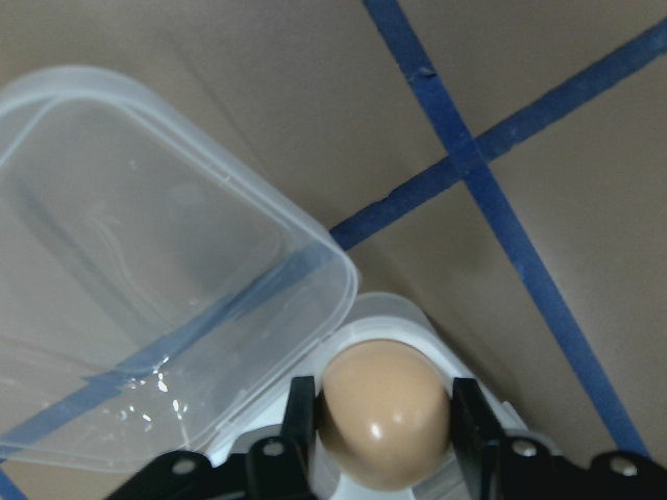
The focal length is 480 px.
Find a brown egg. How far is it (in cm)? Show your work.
Location: (386, 400)
Edge pixels: (321, 415), (448, 415)
Apparent size = 448 − 321 = 127 px
Physical size ≈ 3.6 cm
Depth = focal length × physical size ÷ apparent size = 480 × 3.6 ÷ 127 = 13.6 cm
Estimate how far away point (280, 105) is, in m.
0.165
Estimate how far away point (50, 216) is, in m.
0.174
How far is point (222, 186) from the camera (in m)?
0.171
